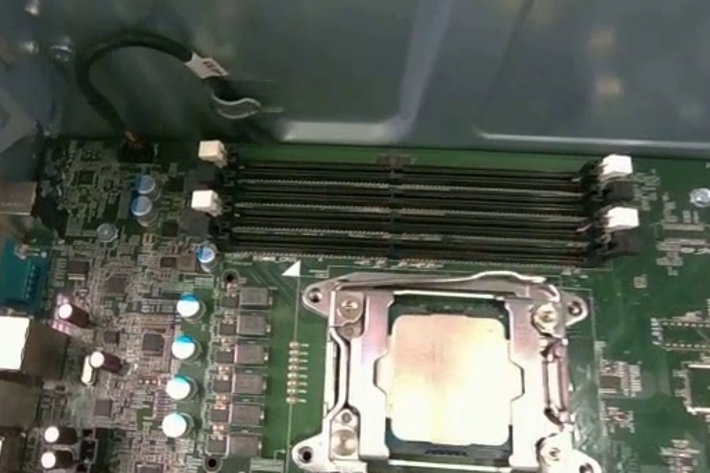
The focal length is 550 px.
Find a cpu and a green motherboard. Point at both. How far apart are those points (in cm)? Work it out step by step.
Cpu: at (453, 375), depth ≈ 18.5 cm
Green motherboard: at (681, 320), depth ≈ 19.6 cm
Offset across the image ≈ 8.8 cm
Depth offset = 19.6 - 18.5 = 1.1 cm
Distance = √(offset across the image² + depth offset²) = √(8.8² + 1.1²) = 8.9 cm
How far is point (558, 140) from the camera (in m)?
0.21
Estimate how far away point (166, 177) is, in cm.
21.8
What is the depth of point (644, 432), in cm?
18.5
